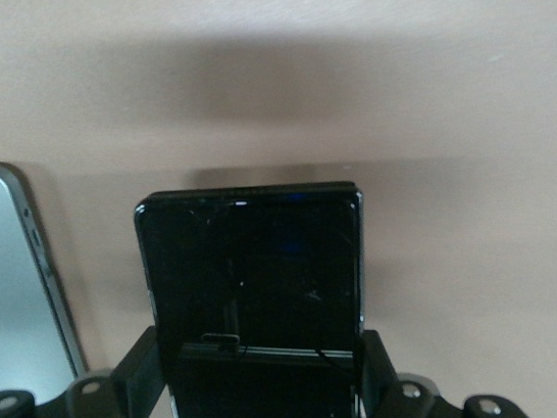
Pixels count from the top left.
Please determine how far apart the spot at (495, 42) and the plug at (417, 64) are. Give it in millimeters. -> not visible
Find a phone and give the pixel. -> (250, 261)
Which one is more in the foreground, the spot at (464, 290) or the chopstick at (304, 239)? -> not in frame
